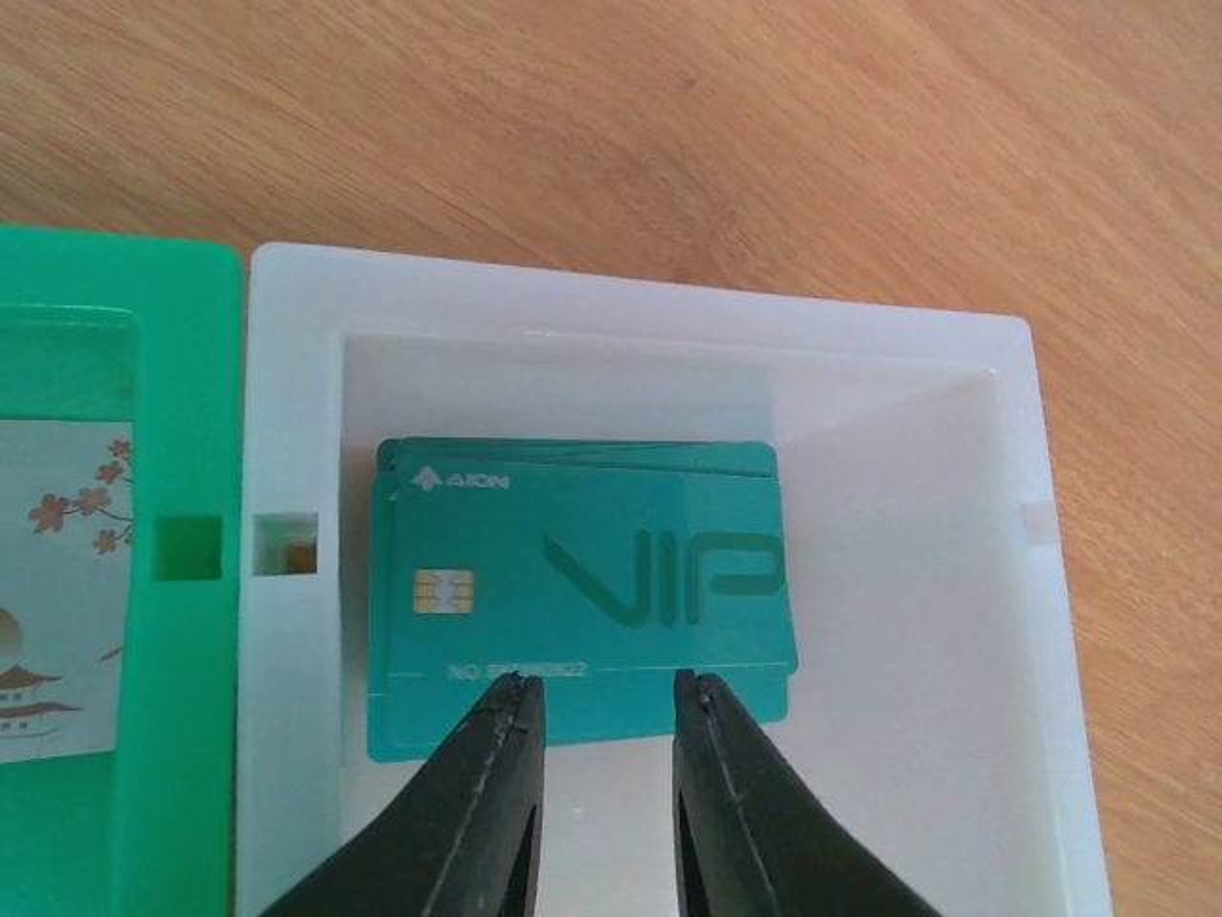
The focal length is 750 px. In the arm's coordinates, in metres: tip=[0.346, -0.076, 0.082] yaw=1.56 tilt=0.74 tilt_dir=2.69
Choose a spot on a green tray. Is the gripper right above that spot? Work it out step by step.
Green tray: at (121, 329)
Where the gripper would land: (510, 679)
Error right in the image ≈ -0.059 m
Error up in the image ≈ 0.043 m
Image right, in the arm's axes = (cos(yaw), sin(yaw)) = (cos(1.56), sin(1.56)) = (0.011, 1.000)
Image up, in the arm's axes = (-sin(yaw), cos(yaw)) = (-1.000, 0.011)
Move = error right × image right + error up × image up = -0.059 × (0.011, 1.000) + 0.043 × (-1.000, 0.011) = (-0.044, -0.059) m
New position = tip + move = (0.346, -0.076) + (-0.044, -0.059) = (0.302, -0.135) m
Distance to move = √((-0.044)² + (-0.059)²) = 0.074 m
Lined up (within 0.02 m)? 0.074 ≥ 0.02, so no
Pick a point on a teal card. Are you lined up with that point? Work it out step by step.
Teal card: at (600, 568)
Where the gripper would land: (510, 679)
Error right in the image ≈ 0.018 m
Error up in the image ≈ 0.022 m
Image right, in the arm's axes = (cos(yaw), sin(yaw)) = (cos(1.56), sin(1.56)) = (0.011, 1.000)
Image up, in the arm's axes = (-sin(yaw), cos(yaw)) = (-1.000, 0.011)
Move = error right × image right + error up × image up = 0.018 × (0.011, 1.000) + 0.022 × (-1.000, 0.011) = (-0.022, 0.018) m
New position = tip + move = (0.346, -0.076) + (-0.022, 0.018) = (0.324, -0.058) m
Distance to move = √((-0.022)² + 0.018²) = 0.028 m
Lined up (within 0.02 m)? 0.028 ≥ 0.02, so no
